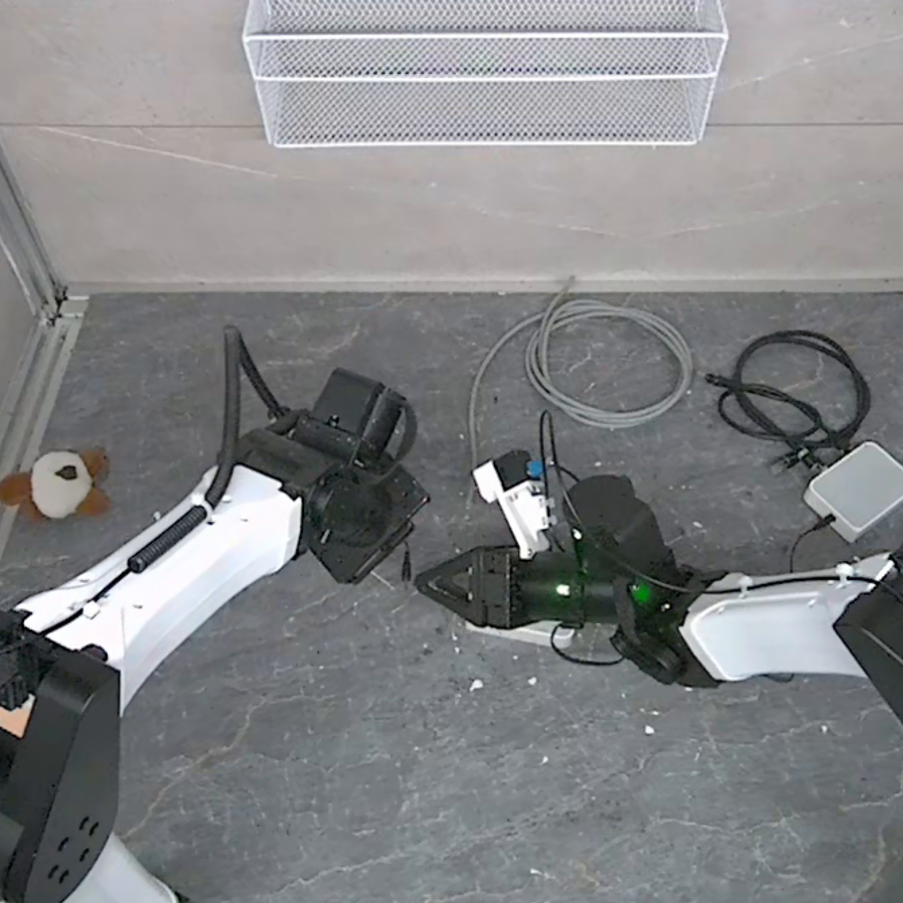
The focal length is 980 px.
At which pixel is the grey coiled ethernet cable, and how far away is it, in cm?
(599, 364), 116.1 cm
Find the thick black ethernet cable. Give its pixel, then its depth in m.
(798, 388), 1.131 m
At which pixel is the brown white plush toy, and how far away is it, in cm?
(59, 485), 101.3 cm
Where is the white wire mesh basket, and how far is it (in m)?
(323, 32), 0.942 m
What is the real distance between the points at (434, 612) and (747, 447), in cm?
39.5
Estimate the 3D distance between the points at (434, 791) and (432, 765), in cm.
2.3
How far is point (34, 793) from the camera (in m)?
0.441
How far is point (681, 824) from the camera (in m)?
0.832
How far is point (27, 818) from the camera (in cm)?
44.2
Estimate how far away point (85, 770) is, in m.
0.458
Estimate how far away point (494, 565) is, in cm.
79.8
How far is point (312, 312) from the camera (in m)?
1.220
